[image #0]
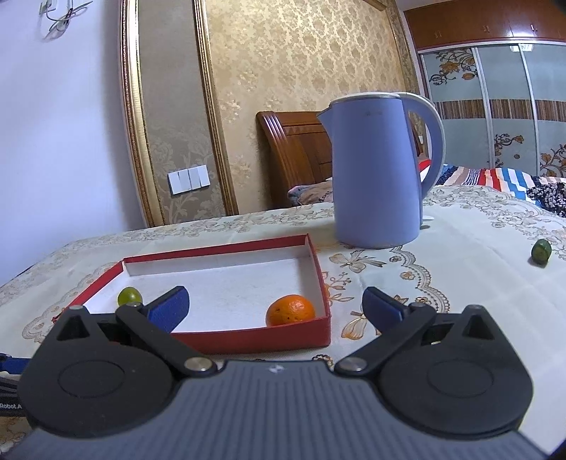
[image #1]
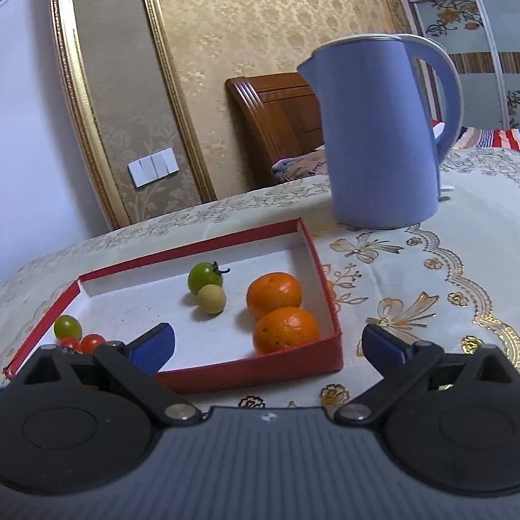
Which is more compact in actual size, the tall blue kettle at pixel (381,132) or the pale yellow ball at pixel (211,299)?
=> The pale yellow ball.
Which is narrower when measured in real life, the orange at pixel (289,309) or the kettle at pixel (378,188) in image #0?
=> The orange.
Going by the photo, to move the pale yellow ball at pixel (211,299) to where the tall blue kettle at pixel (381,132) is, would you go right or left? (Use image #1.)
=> Right.
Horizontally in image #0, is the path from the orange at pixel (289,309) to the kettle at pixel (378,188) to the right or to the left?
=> Right.
